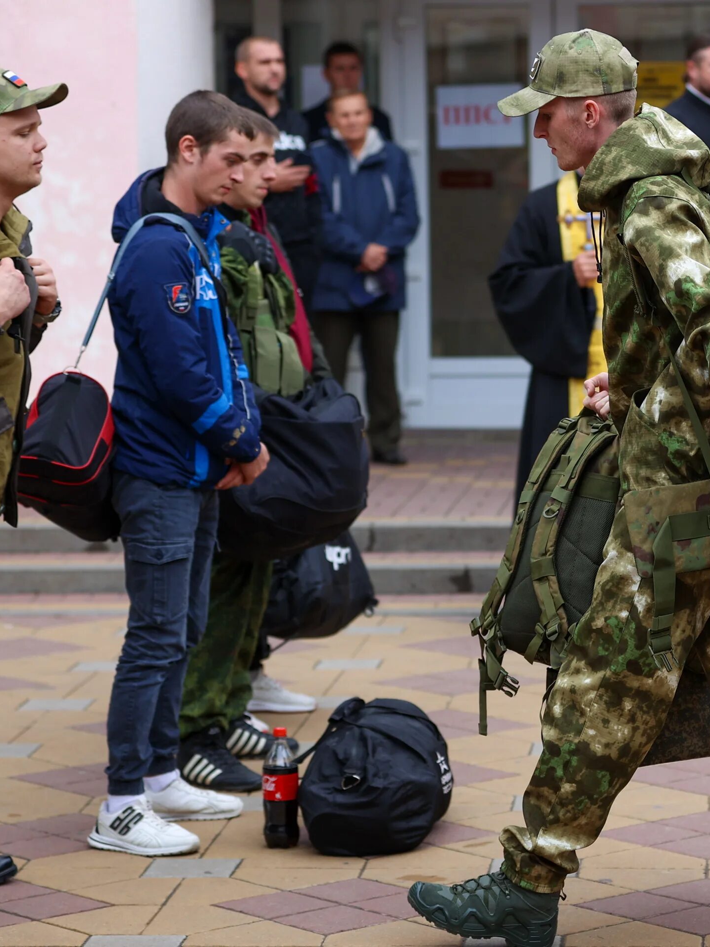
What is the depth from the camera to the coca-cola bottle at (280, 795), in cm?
492.6
